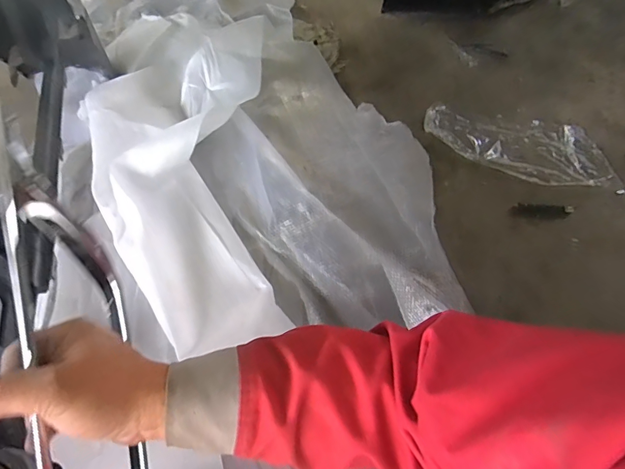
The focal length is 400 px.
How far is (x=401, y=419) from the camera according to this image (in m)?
0.299

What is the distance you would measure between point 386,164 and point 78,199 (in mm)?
872

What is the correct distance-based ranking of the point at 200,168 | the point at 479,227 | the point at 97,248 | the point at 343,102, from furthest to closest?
1. the point at 343,102
2. the point at 200,168
3. the point at 479,227
4. the point at 97,248

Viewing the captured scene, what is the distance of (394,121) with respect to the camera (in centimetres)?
127.1

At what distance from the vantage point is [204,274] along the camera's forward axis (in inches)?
38.27

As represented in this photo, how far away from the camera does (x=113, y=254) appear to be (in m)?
0.973

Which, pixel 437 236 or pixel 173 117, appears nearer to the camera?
pixel 437 236

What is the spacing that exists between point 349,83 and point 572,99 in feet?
2.458

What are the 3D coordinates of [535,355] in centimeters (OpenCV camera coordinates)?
(15.0, 8.1, 26.8)

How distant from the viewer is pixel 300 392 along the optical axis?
302 mm

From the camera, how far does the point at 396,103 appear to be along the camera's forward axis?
51.89 inches

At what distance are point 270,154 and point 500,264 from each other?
27.30 inches

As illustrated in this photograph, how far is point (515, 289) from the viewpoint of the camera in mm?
943

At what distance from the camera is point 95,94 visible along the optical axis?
122.0 centimetres

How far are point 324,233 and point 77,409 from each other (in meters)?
0.765

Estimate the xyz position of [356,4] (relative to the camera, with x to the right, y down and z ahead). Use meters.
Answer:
(0.184, -0.961, 1.688)

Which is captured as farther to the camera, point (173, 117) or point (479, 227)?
point (173, 117)

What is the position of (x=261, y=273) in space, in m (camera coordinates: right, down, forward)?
(-0.119, 0.093, 0.957)

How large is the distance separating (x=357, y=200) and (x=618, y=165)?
0.769 meters

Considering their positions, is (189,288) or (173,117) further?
(173,117)

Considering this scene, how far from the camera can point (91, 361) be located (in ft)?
0.878

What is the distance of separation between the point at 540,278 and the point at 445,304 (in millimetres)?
258

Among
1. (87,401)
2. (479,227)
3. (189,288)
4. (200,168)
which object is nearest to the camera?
(87,401)
